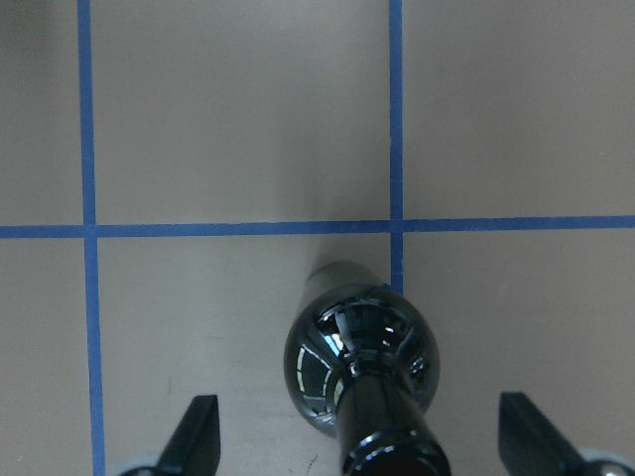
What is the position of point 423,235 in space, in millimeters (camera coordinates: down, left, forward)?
(-1, -79, 360)

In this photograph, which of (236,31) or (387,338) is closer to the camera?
(387,338)

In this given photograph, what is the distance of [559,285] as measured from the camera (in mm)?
362

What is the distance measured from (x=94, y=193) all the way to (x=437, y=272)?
0.275 m

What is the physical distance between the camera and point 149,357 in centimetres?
36.4

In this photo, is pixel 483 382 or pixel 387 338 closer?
pixel 387 338

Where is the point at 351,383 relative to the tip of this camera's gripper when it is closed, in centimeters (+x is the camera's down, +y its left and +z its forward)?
(-0.6, 0.1, 0.5)

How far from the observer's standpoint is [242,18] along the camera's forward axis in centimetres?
35.2

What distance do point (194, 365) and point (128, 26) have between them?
26.9cm

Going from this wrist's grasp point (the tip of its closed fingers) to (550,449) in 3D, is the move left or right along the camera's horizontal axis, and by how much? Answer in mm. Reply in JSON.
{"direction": "right", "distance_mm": 45}

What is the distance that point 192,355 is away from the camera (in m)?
0.364

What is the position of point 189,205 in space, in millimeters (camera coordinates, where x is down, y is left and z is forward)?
(-24, 104, 359)

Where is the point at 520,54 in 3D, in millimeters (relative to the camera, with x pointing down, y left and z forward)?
(-141, -153, 354)

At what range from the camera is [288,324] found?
363 mm

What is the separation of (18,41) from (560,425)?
0.523 metres

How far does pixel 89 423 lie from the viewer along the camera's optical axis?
36.6 centimetres

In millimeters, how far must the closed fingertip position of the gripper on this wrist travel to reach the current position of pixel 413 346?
50

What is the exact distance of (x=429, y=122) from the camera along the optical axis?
0.356m

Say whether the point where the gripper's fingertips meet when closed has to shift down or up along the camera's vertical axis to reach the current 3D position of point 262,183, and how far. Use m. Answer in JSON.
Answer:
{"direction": "up", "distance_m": 0.100}

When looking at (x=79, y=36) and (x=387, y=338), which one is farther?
(x=79, y=36)

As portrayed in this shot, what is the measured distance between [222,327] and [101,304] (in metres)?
0.097

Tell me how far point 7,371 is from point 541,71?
48.2 centimetres

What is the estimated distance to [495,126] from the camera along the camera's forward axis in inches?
14.02

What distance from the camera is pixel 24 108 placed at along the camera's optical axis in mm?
355

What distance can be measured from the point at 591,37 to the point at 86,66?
391mm
